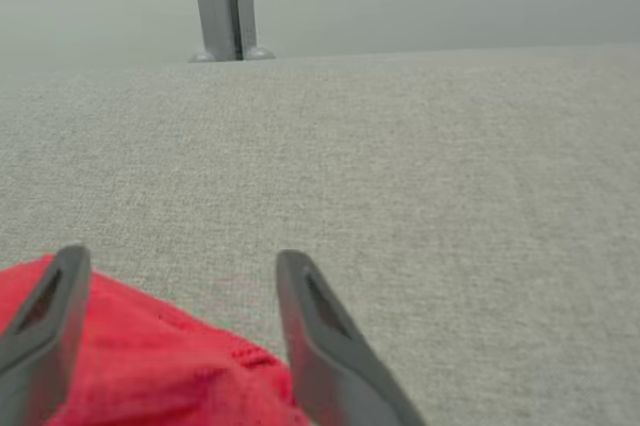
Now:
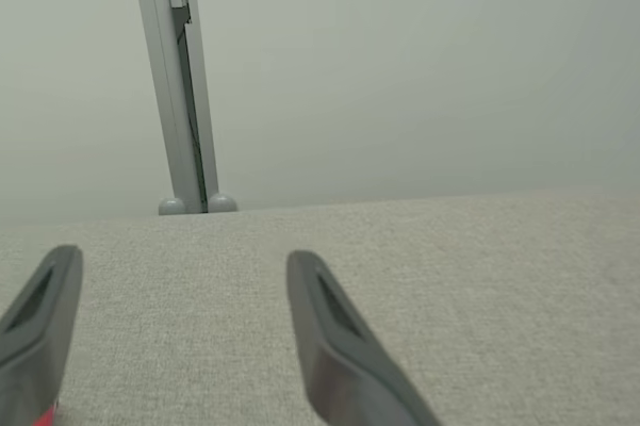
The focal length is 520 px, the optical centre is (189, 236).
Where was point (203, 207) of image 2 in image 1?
[237, 58]
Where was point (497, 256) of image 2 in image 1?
[586, 117]
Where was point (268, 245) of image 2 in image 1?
[289, 96]
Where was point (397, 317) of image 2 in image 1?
[436, 187]
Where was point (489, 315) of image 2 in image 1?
[561, 191]
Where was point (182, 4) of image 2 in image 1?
out of view
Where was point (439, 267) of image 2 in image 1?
[503, 128]
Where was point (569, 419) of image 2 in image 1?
out of view
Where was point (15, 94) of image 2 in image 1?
out of view
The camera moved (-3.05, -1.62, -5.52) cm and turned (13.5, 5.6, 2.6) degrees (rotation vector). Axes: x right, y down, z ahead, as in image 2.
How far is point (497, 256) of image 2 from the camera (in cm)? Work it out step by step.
In image 1: (586, 117)
Lens distortion: too large to triangulate
Depth ≈ 30.8 cm
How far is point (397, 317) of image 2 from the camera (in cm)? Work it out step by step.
In image 1: (436, 187)
Lens distortion: small
With the camera's turn undone = (436, 187) rotated by (-13.5, -5.6, -2.6) degrees = (377, 300)
Shift in x = 377 - 397 = -20 px
Pixels from centre = 377 - 189 = 188 px
Depth = (focal length · move right - pixels from centre · move ahead) / shift = (520 · (-3.05) - 188 · (-5.52)) / (-20) = (-1586 - (-1037.76)) / (-20) = -548.24 / (-20) = 27.4 cm
